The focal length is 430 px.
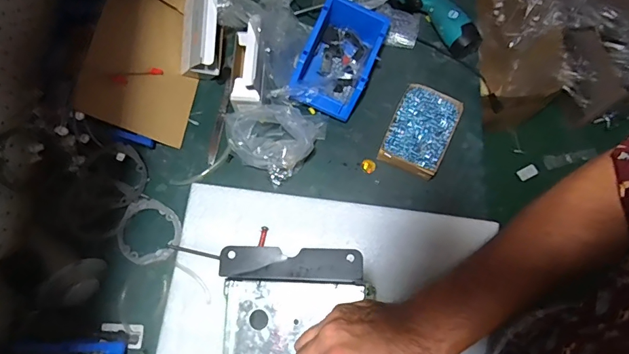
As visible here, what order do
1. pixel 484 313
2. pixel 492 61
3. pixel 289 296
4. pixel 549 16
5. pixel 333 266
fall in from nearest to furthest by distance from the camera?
pixel 484 313 → pixel 333 266 → pixel 289 296 → pixel 549 16 → pixel 492 61

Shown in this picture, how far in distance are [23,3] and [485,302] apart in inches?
29.63

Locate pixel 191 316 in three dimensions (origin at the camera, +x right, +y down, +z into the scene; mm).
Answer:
(-193, 219, 673)

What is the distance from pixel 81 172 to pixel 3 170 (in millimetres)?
103

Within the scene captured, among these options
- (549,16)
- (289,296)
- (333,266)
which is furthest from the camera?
(549,16)

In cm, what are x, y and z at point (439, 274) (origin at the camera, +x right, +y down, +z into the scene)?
(19.5, 15.2, 67.4)

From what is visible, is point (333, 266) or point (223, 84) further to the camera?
point (223, 84)

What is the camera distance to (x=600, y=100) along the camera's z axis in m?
1.33

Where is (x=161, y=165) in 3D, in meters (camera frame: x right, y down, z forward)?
(-0.264, -0.020, 0.742)

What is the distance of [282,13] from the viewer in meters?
0.75

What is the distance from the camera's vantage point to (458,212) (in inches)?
28.51

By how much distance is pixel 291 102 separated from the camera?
69.2 cm

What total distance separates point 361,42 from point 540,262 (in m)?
0.54

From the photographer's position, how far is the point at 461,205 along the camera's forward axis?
28.90 inches

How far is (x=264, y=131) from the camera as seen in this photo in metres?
0.73

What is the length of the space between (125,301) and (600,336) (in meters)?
0.64

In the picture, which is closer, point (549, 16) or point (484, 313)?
point (484, 313)

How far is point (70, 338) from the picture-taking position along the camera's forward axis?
2.042 ft

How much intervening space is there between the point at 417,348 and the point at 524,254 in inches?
4.56

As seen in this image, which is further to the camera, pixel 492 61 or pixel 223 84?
pixel 492 61

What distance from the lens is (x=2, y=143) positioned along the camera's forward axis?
2.062ft

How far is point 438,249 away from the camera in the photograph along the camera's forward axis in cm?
68.3

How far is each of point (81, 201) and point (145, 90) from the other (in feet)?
0.68
